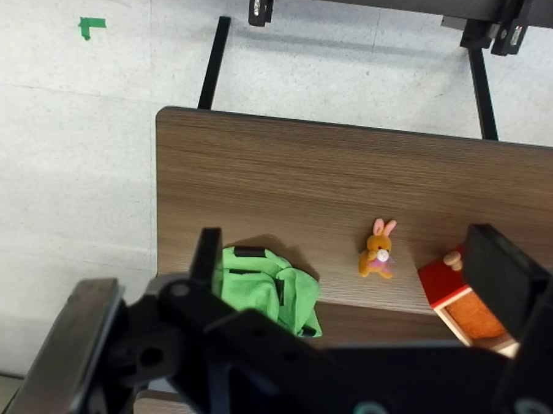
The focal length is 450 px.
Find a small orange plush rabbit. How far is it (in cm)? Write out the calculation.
Position in the image: (374, 257)
Opposite edges: (375, 271), (379, 218)
Apparent size = sqrt((379 - 375)^2 + (271 - 218)^2) = 53 px
Actual size ≈ 8.2 cm
Depth = focal length * actual size / apparent size = 450 * 8.2 / 53 = 69.6 cm
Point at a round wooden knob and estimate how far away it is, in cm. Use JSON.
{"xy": [453, 255], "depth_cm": 69.6}
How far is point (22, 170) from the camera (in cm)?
160.4
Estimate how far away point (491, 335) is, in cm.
72.5
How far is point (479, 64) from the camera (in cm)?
121.2
